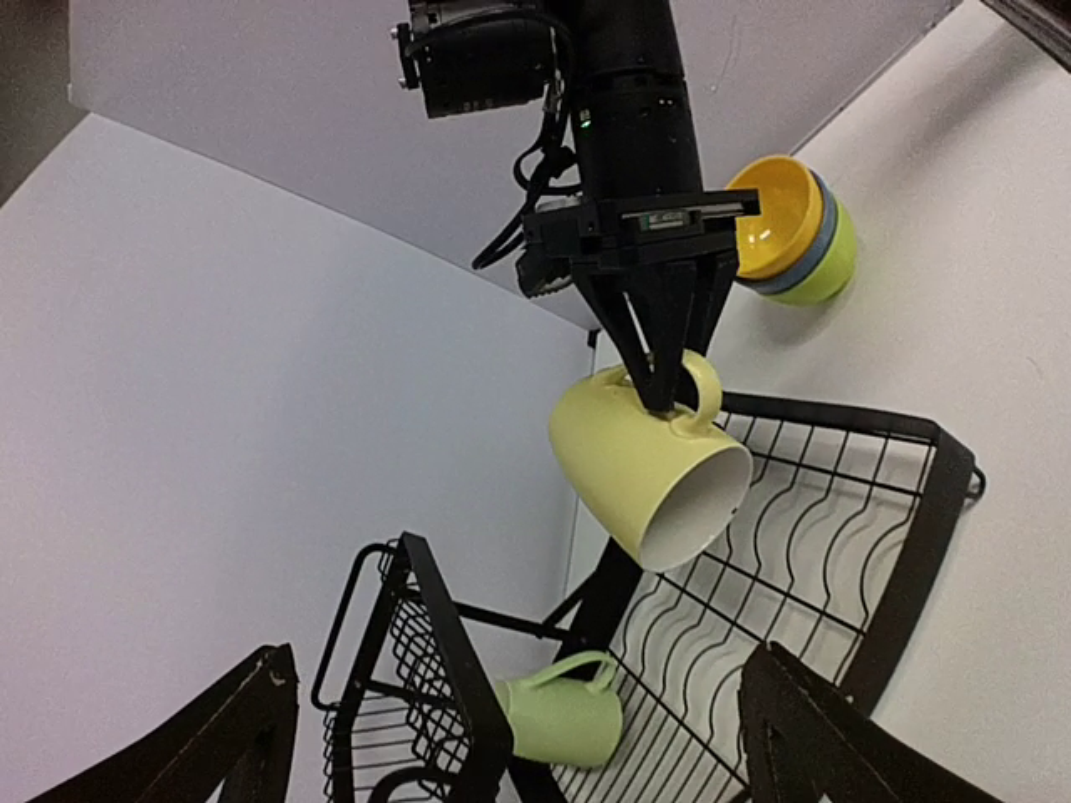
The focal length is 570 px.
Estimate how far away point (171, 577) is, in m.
0.496
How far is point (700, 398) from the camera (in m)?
0.255
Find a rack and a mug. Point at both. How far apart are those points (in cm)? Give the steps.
Rack: pixel (824, 567), depth ≈ 33.3 cm
Mug: pixel (663, 480), depth ≈ 25.4 cm
Difference in the image plane ≈ 15.8 cm
Depth difference = 33.3 − 25.4 = 7.9 cm
Distance = √(difference in the image plane² + depth difference²) = √(15.8² + 7.9²) = 17.7 cm
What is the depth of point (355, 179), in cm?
75.9
